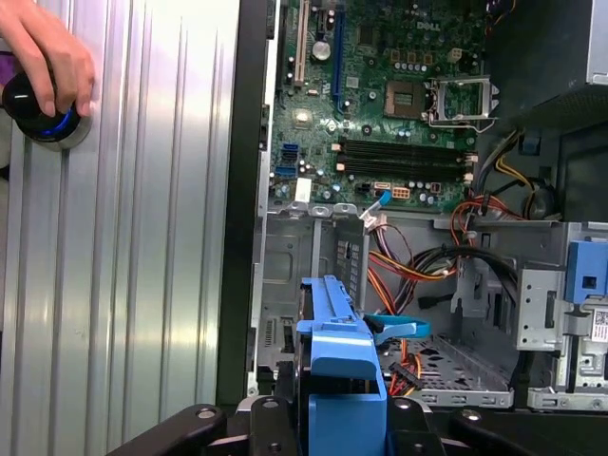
Has the spot at pixel (x=155, y=86) got more than 31 centimetres of space between it and the camera? Write 1 for yes and 0 for no.
1

Which object has the greater depth, the spot at pixel (x=316, y=439) or the spot at pixel (x=385, y=160)?
the spot at pixel (x=385, y=160)

What's the range from the camera to the spot at pixel (x=279, y=308)? [cm]
~42.6 centimetres

Depth to the spot at pixel (x=109, y=295), please. [cm]
~41.3 centimetres

What's the camera's distance to the spot at pixel (x=33, y=271)? [cm]
~40.3 centimetres

Along the viewing direction, how far away is the spot at pixel (x=90, y=319)? [cm]
~41.2 centimetres

